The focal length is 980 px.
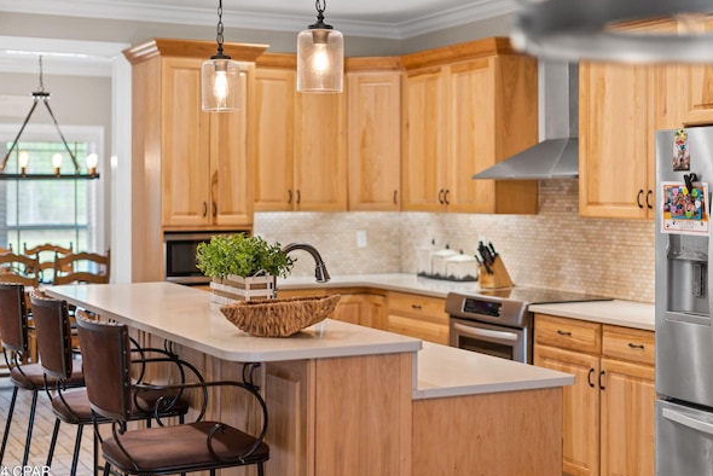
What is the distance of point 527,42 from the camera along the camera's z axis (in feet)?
2.09

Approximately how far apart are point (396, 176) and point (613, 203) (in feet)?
6.88

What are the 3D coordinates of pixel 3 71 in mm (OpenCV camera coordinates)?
(-3188, -1499, 8862)

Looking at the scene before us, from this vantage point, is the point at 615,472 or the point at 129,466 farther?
the point at 615,472

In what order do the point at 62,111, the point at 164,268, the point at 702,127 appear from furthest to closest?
1. the point at 62,111
2. the point at 164,268
3. the point at 702,127

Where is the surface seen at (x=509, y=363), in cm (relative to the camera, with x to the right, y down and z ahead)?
(51, 42, 331)

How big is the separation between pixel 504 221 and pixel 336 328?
3.22 meters

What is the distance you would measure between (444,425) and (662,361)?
156 centimetres

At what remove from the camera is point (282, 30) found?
670cm

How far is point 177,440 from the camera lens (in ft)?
9.62

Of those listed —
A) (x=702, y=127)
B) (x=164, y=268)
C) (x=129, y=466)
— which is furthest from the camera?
(x=164, y=268)

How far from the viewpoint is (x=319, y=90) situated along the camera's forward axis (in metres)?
3.39

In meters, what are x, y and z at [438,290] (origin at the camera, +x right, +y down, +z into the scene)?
(0.48, 0.31, 5.84)

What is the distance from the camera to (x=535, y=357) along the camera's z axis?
499 cm

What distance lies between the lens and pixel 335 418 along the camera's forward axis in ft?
9.02

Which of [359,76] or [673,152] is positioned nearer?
[673,152]

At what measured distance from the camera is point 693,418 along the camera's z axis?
3.94 metres

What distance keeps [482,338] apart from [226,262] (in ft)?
6.94

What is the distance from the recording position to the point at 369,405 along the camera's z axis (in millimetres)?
2786

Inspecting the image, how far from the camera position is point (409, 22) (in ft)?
22.4

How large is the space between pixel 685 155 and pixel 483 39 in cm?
217

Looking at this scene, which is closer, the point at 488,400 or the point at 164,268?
the point at 488,400

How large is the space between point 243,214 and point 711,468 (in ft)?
10.9
